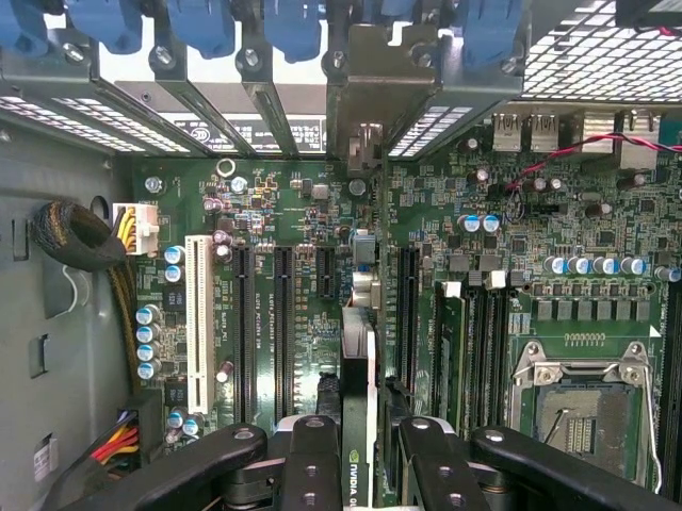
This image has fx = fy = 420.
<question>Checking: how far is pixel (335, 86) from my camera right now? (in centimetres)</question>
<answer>10.4 cm or so.</answer>
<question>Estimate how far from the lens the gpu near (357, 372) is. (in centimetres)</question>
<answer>12.9 cm.</answer>
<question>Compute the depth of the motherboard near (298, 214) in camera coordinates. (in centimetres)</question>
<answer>I'd estimate 20.9 cm.</answer>
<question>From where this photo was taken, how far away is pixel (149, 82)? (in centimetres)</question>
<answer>Close to 10.2 cm.</answer>
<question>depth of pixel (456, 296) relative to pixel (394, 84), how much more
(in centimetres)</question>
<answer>9.5 cm behind.</answer>
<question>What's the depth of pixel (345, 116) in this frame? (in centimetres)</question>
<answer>Depth: 13.1 cm.</answer>
